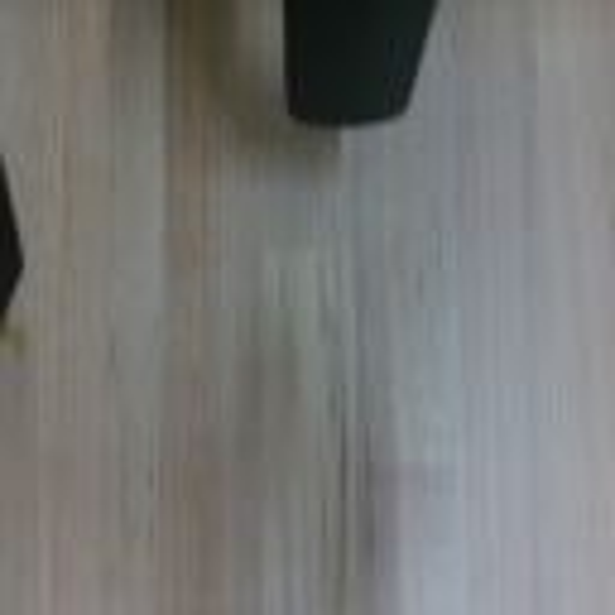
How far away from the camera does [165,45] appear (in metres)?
0.21

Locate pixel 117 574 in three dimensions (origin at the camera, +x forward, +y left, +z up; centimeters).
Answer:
(19.2, 6.1, -6.4)

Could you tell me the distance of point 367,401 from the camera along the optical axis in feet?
0.65

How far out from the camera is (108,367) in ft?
0.65

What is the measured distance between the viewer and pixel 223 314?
0.20m

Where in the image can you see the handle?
(357, 60)

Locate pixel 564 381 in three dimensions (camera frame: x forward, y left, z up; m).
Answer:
(0.199, -0.085, -0.019)

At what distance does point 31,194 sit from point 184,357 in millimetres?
68

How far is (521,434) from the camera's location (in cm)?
19.7

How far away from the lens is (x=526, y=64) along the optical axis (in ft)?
0.69

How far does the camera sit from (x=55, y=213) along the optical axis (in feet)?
0.67

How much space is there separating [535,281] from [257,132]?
10.3cm

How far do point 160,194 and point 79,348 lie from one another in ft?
0.15

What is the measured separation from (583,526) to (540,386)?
36 mm

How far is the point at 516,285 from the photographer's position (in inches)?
7.96
